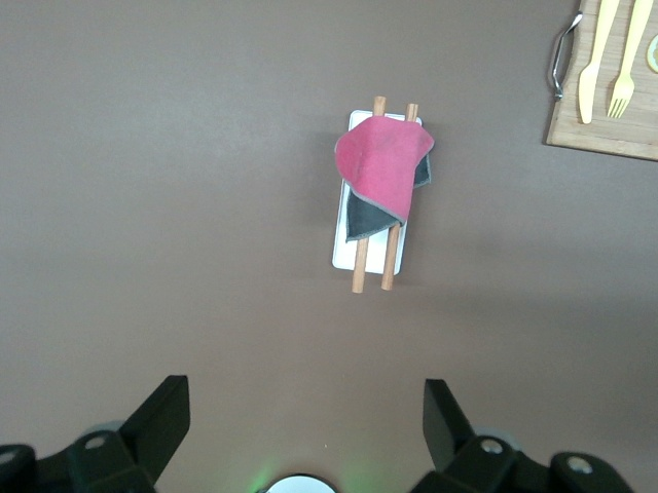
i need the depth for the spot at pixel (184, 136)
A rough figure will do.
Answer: 24 in
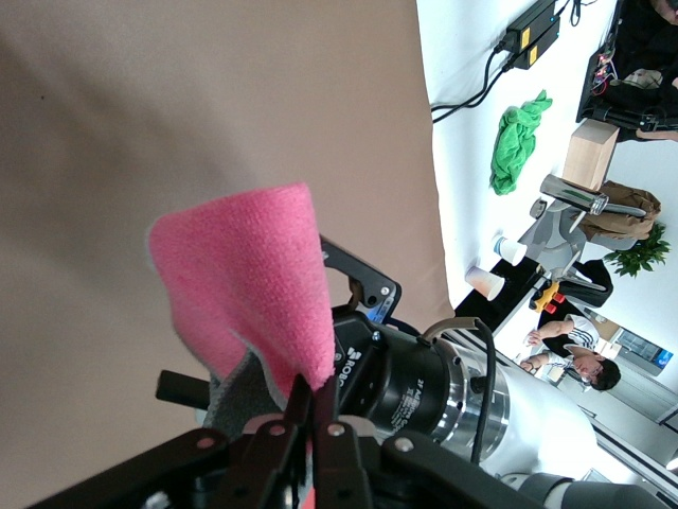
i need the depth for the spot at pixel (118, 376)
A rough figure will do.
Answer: 20 in
